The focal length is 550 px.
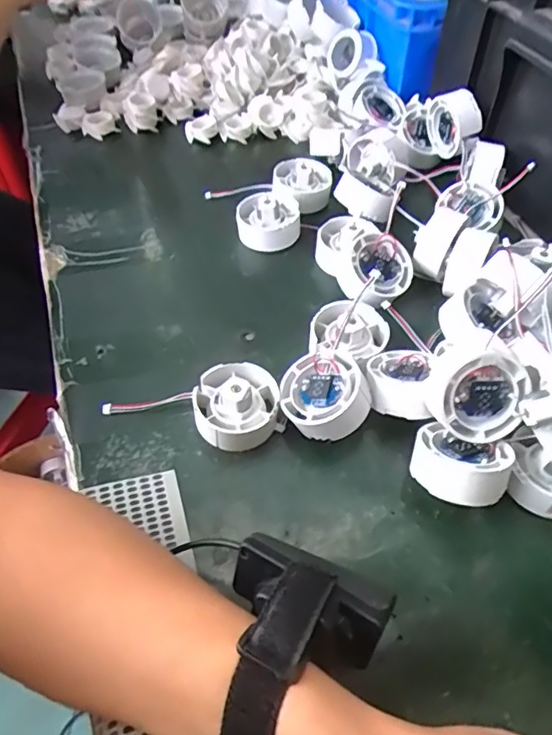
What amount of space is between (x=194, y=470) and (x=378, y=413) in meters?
0.12

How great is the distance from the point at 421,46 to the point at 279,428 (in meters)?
0.42

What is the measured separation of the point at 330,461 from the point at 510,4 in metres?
0.40

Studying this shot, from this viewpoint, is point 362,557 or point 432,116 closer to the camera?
point 362,557

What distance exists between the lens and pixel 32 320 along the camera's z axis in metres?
0.83

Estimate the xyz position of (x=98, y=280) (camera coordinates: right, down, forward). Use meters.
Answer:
(-0.147, -0.072, 0.451)

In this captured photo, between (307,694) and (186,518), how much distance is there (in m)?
0.15

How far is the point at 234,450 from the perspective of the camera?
348mm

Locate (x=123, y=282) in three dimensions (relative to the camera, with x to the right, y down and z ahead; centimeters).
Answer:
(-12.6, -7.0, 45.0)

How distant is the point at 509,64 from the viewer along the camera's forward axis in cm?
45.3

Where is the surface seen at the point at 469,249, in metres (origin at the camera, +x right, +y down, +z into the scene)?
(0.142, -0.087, 0.400)

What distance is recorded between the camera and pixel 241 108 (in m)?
0.61

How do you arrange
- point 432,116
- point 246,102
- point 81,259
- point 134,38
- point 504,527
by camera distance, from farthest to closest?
1. point 134,38
2. point 246,102
3. point 432,116
4. point 81,259
5. point 504,527

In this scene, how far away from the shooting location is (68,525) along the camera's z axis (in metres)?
0.25

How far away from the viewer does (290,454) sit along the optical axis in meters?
0.35

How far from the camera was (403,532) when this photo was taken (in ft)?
1.04

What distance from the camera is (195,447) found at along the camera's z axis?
1.151 feet

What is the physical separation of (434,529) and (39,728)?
87.6 centimetres

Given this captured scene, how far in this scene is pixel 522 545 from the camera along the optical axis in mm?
307

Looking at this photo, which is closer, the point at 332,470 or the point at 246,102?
the point at 332,470

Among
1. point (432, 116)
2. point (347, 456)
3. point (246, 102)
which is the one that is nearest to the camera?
point (347, 456)

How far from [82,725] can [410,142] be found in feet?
3.25

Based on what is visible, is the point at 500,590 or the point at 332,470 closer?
the point at 500,590
